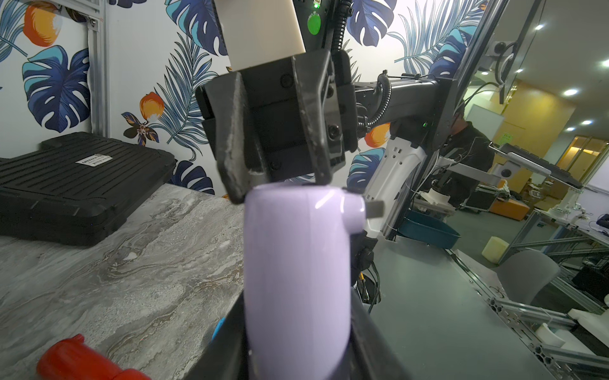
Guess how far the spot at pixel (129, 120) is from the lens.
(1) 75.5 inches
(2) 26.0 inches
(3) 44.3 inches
2
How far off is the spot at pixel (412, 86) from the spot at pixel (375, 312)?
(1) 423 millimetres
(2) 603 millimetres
1
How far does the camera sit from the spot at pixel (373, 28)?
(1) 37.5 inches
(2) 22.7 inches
2
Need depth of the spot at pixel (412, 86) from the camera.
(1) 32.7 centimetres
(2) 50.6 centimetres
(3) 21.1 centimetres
1
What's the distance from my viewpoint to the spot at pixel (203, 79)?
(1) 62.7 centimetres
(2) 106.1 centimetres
1
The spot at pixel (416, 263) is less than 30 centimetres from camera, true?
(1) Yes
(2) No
2
